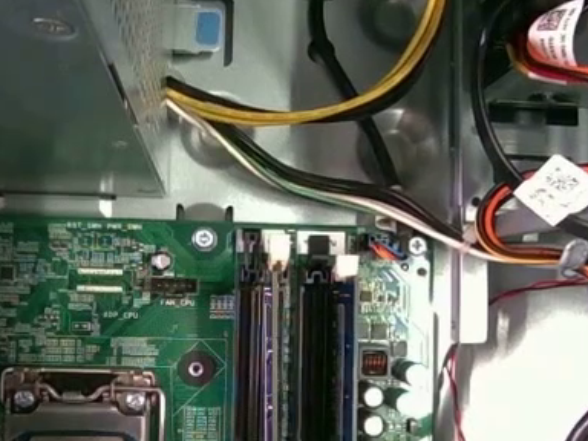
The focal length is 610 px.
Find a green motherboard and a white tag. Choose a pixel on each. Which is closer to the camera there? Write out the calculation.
Green motherboard: pixel (58, 288), depth ≈ 20.2 cm
White tag: pixel (561, 189), depth ≈ 13.7 cm
Depths: 13.7 < 20.2
Closer to the camera: white tag
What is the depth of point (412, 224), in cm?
20.1
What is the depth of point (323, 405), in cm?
19.4
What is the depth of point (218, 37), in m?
0.220
